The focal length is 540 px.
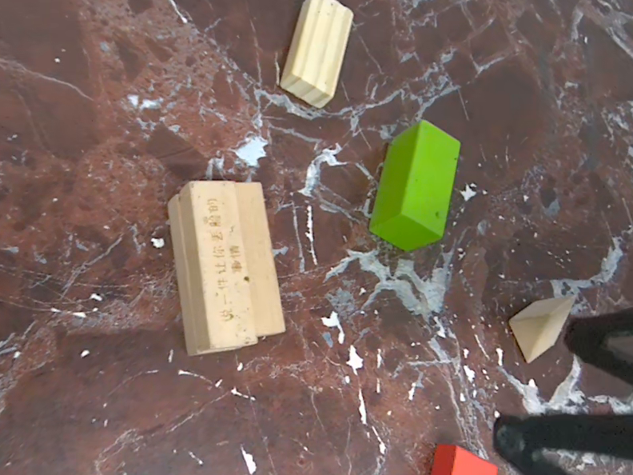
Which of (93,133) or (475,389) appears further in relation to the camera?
(475,389)

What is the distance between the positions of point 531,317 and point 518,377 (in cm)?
3.7

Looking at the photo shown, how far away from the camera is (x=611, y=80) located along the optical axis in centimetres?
51.7

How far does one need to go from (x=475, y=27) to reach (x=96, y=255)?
0.325m

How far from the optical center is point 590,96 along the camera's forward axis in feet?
1.630

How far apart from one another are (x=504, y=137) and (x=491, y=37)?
0.073 meters

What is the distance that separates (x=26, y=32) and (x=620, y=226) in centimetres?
43.4

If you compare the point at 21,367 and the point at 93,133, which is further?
the point at 93,133

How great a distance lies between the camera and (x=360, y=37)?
38.0 centimetres

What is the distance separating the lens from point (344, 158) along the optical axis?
0.348 meters

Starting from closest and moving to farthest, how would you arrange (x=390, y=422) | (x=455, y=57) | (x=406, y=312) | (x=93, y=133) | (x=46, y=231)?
(x=46, y=231)
(x=93, y=133)
(x=390, y=422)
(x=406, y=312)
(x=455, y=57)

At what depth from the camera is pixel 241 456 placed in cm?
26.2

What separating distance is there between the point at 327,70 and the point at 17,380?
236 millimetres

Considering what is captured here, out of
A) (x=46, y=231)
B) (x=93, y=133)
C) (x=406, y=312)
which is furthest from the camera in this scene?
(x=406, y=312)

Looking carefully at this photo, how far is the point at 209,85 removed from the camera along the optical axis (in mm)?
307

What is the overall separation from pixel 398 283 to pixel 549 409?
5.18 inches

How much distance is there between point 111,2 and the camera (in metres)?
0.285

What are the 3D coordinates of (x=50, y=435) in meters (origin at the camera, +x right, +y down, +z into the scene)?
(-0.117, 0.083, 0.213)

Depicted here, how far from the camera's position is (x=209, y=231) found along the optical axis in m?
0.251

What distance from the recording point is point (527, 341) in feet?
1.251

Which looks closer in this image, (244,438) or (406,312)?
(244,438)

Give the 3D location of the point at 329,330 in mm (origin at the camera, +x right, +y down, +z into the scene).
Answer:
(5, 50, 310)

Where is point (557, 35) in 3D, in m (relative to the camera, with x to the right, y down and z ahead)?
(0.174, -0.142, 0.494)
